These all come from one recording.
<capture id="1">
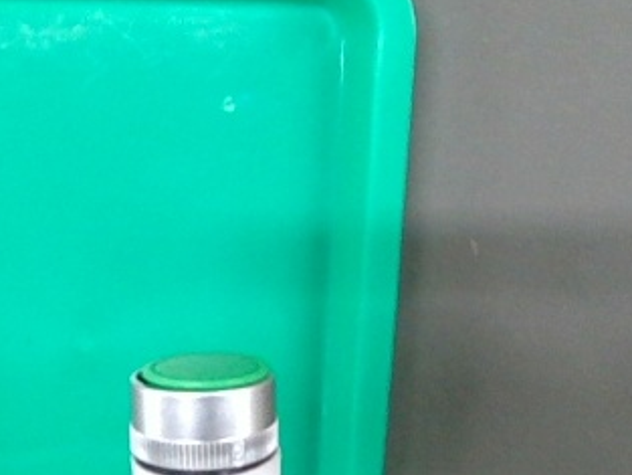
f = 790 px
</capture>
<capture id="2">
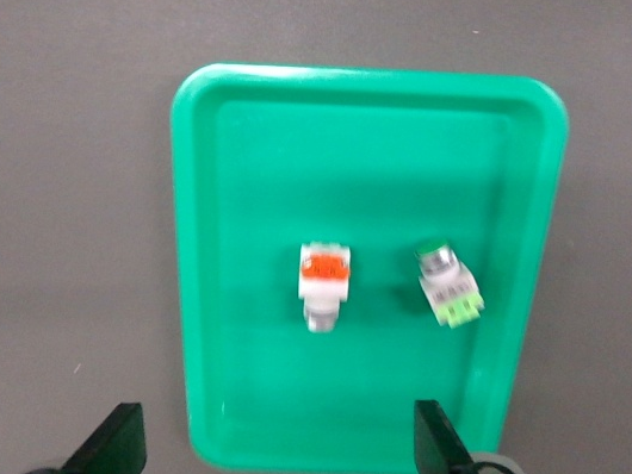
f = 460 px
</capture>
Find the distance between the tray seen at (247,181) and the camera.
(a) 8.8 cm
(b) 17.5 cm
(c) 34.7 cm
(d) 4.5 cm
c
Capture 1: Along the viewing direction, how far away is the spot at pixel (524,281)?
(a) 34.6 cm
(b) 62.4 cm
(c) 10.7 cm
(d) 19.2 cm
a
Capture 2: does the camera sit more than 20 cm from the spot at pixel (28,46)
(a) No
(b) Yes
b
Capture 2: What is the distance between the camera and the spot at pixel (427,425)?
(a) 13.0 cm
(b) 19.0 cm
a
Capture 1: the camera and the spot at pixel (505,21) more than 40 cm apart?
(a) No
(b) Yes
a
